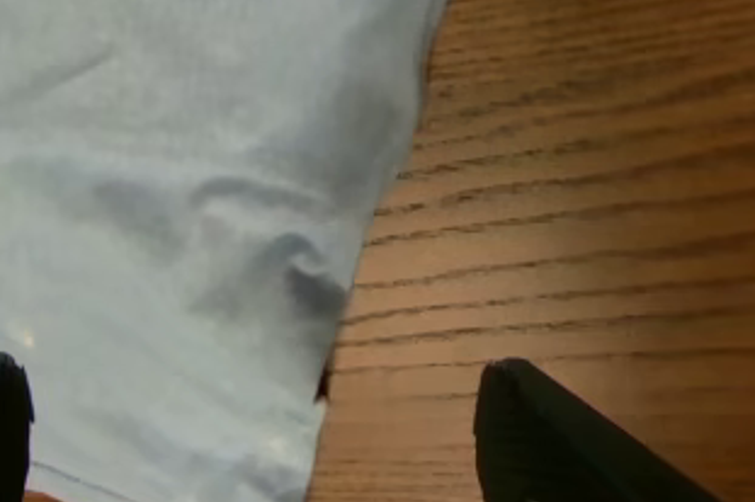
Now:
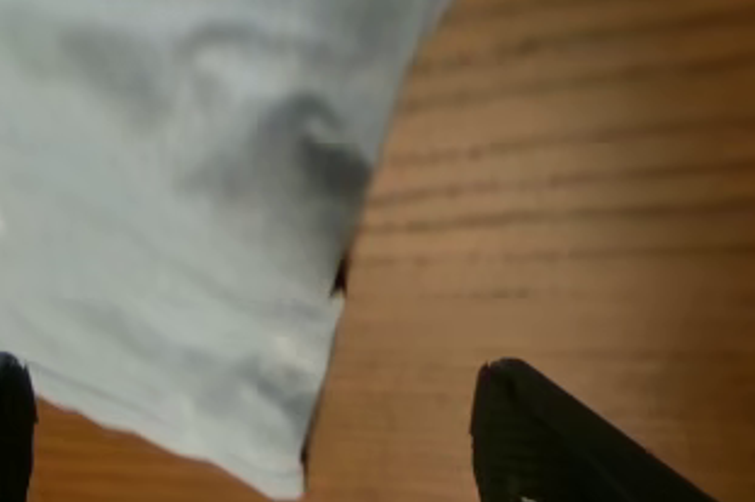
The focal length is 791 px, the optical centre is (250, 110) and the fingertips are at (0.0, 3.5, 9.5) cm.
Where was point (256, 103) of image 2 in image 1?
[252, 242]
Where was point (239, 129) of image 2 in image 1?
[238, 263]
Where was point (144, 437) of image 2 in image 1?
out of view
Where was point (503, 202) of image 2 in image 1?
[453, 319]
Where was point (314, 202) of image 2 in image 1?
[300, 322]
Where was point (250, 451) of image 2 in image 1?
out of view
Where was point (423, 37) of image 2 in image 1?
[382, 193]
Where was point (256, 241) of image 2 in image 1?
[252, 355]
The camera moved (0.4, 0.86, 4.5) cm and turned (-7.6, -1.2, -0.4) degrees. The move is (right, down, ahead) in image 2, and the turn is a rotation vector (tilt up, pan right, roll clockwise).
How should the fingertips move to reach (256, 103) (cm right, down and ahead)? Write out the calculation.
In image 1: (252, 242)
Lens distortion: small
Corrected for the turn = (252, 242) rotated by (7.6, 1.2, 0.4) degrees = (268, 136)
Shift in y = 136 − 103 = 33 px
Pixels from centre = 136 − 110 = 26 px
Depth = (focal length × move down − pixels from centre × move ahead) ÷ shift = (791 × 0.86 − 26 × 4.5) ÷ 33 = (680.26 − 117) ÷ 33 = 563.26 ÷ 33 = 17.1 cm
Right of the camera = (x − centre x) × depth ÷ focal length = (256 − 250) × 17.1 ÷ 791 = 0.1 cm
Down from the camera = (y − centre y) × depth ÷ focal length = (103 − 110) × 17.1 ÷ 791 = -0.2 cm
Offset = (right, down, depth) − fingertips = (0.1, -0.2, 17.1) − (0.0, 3.5, 9.5) = (0.1, -3.7, 7.6) cm
Would closing now pinch that exact spot? no
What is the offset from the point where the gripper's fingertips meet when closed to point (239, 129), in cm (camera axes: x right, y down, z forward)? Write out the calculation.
In image 1: (238, 263)
Lens distortion: small
Corrected for the turn = (238, 263) rotated by (7.6, 1.2, 0.4) degrees = (254, 156)
Shift in y = 156 − 129 = 27 px
Pixels from centre = 156 − 110 = 46 px
Depth = (focal length × move down − pixels from centre × move ahead) ÷ shift = (791 × 0.86 − 46 × 4.5) ÷ 27 = (680.26 − 207) ÷ 27 = 473.26 ÷ 27 = 17.5 cm
Right of the camera = (x − centre x) × depth ÷ focal length = (239 − 250) × 17.5 ÷ 791 = -0.2 cm
Down from the camera = (y − centre y) × depth ÷ focal length = (129 − 110) × 17.5 ÷ 791 = 0.4 cm
Offset = (right, down, depth) − fingertips = (-0.2, 0.4, 17.5) − (0.0, 3.5, 9.5) = (-0.2, -3.1, 8.0) cm
Would closing now pinch that exact spot? no
